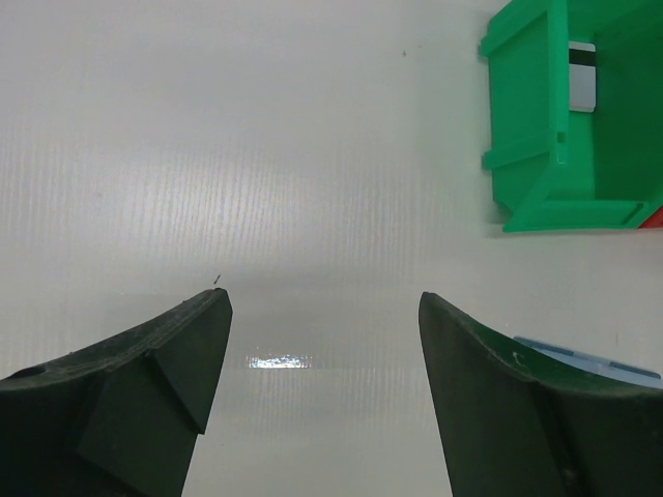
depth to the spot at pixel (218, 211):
271 mm
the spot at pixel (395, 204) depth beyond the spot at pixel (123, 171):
44 mm
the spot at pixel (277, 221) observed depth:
281 mm
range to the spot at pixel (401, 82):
303 mm
